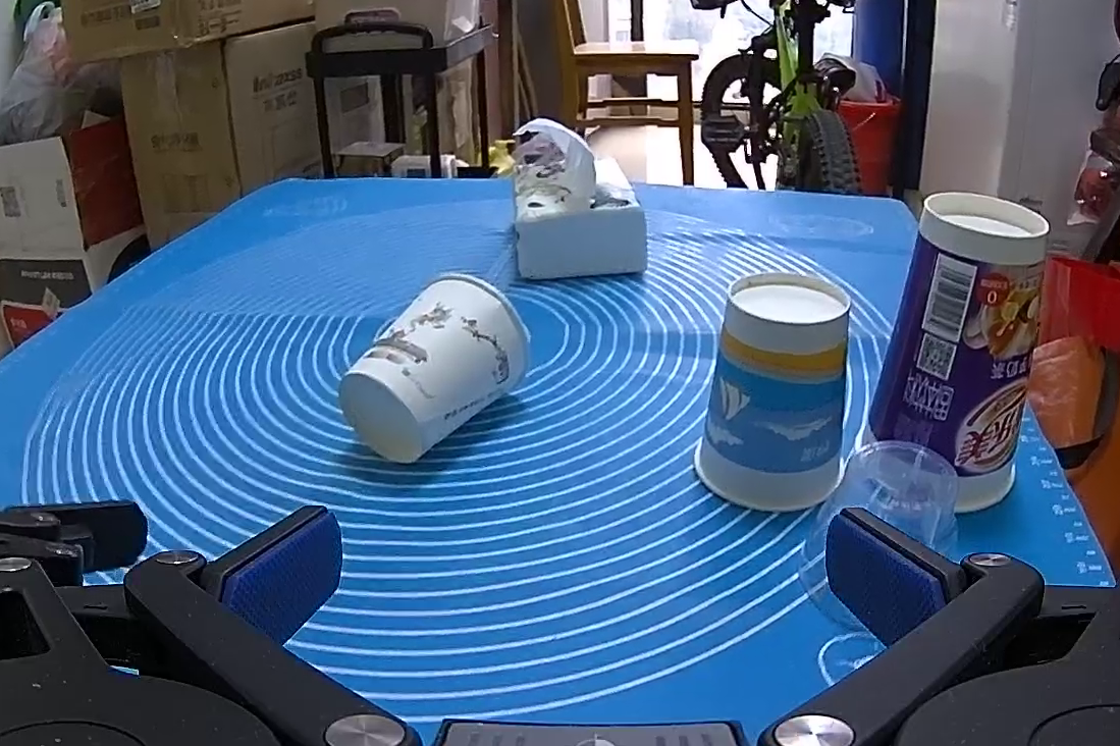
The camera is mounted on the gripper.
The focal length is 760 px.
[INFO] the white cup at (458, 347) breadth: 5.4 centimetres
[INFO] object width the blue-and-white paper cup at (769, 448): 5.2 centimetres
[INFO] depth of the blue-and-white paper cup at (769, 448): 28.3 centimetres
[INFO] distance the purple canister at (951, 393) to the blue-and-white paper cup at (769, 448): 7.4 centimetres
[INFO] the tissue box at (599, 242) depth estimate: 49.1 centimetres
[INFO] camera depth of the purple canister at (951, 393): 26.9 centimetres
